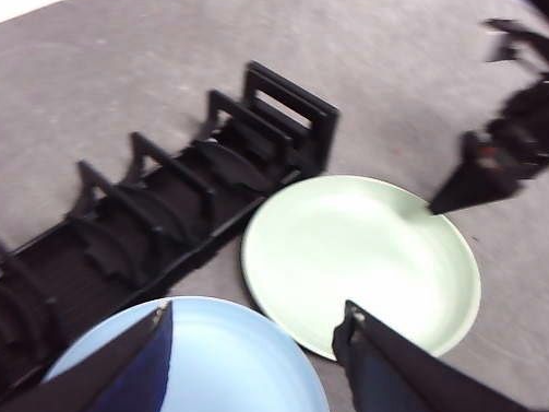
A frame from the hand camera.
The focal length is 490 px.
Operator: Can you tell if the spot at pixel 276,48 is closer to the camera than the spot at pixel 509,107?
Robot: no
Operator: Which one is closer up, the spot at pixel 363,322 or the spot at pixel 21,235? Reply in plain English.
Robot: Pretty sure it's the spot at pixel 363,322.
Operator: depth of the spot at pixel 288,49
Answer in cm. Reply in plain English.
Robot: Its depth is about 69.4 centimetres.
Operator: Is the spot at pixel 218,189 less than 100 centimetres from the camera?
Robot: yes
